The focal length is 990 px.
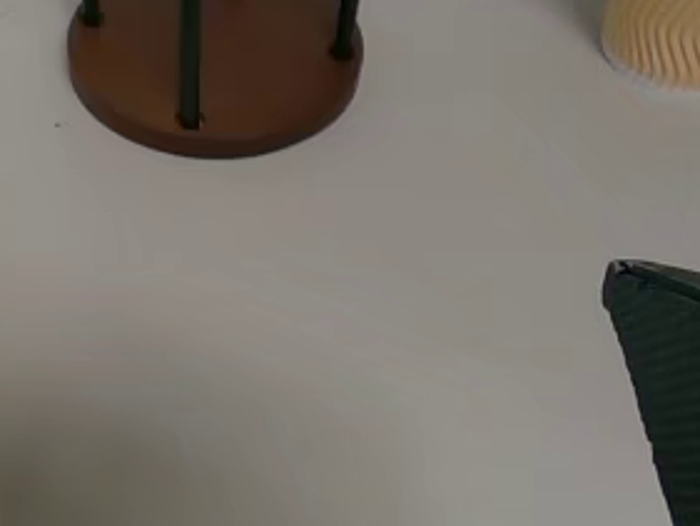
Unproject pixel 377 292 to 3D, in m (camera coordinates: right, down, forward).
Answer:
(0.007, 0.009, 0.297)

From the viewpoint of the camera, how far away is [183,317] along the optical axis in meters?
0.283

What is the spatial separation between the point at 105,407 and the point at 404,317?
89mm

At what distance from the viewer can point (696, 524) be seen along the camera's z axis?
9.5cm

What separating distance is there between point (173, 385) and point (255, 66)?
0.409 ft

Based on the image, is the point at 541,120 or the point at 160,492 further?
the point at 541,120

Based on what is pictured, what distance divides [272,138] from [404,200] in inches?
1.85

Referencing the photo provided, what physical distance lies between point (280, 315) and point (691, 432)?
199 mm

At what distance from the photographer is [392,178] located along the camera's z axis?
12.82 inches

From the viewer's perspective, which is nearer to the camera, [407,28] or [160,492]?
[160,492]

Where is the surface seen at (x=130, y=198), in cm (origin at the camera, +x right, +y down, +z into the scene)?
(-7.0, -2.1, 30.9)

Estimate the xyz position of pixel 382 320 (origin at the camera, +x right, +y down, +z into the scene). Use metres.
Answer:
(0.008, 0.016, 0.291)

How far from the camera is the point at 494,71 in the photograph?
36.4 cm

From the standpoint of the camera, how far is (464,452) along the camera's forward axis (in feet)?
0.877

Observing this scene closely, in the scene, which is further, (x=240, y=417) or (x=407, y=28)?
(x=407, y=28)

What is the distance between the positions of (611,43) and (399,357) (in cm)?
15.5

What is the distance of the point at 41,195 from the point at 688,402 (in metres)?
0.248

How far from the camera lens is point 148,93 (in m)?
0.327

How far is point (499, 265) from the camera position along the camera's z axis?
0.308 metres

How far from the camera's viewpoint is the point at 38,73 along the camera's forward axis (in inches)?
13.40

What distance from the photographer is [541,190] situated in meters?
0.331
